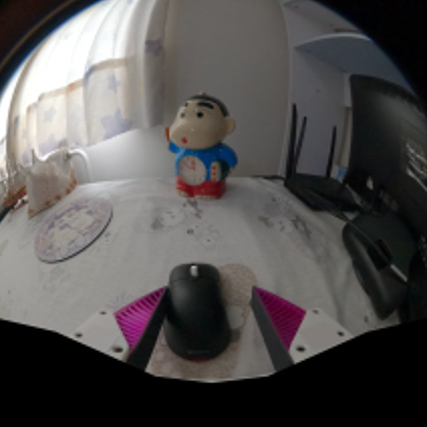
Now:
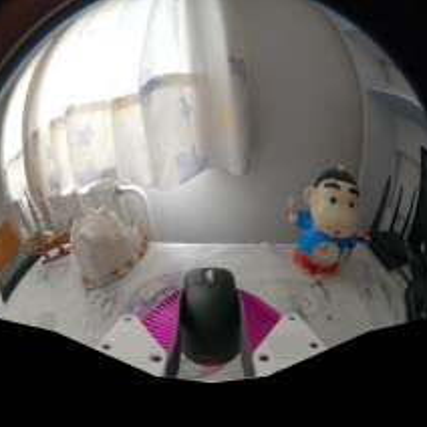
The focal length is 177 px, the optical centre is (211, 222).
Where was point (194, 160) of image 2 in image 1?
[117, 121]
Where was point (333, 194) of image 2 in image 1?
[182, 111]
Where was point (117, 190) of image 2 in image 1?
[67, 154]
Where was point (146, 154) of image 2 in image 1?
[84, 120]
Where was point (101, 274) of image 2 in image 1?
[38, 203]
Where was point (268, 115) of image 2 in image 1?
[185, 79]
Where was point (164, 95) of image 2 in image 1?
[96, 77]
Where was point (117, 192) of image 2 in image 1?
[68, 156]
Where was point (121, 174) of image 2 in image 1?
[69, 140]
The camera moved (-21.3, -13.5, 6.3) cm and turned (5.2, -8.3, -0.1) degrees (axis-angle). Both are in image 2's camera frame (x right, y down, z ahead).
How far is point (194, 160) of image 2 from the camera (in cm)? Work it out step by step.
Match in image 1: (117, 121)
Lens distortion: too large to triangulate
Estimated depth ≈ 49.8 cm
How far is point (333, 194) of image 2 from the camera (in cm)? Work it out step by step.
Match in image 1: (182, 111)
Lens distortion: too large to triangulate
Estimated depth ≈ 23.9 cm
